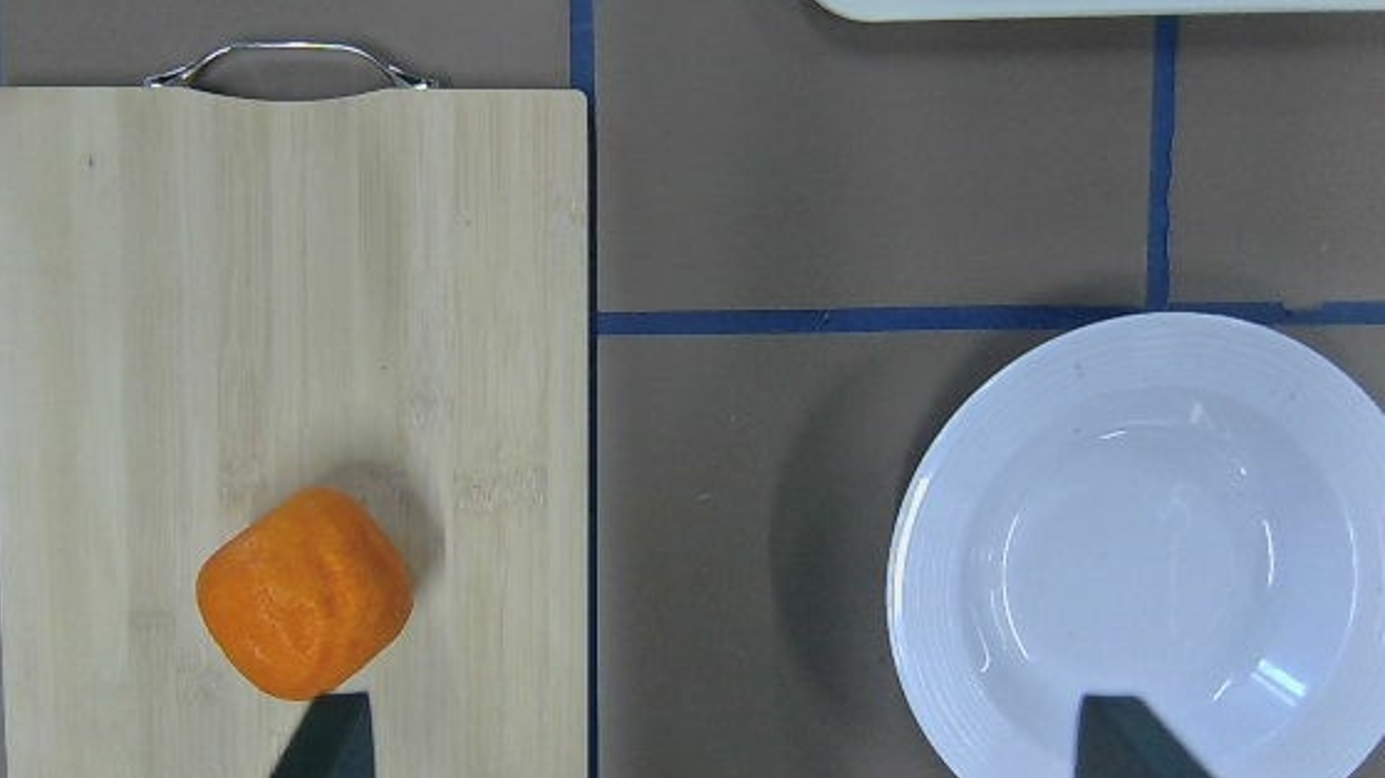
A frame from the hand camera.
the orange measured width (centimeters) = 7.3
point-to-point distance the round plate at (1150, 576)–the orange at (303, 595) (centimeters) = 34.9
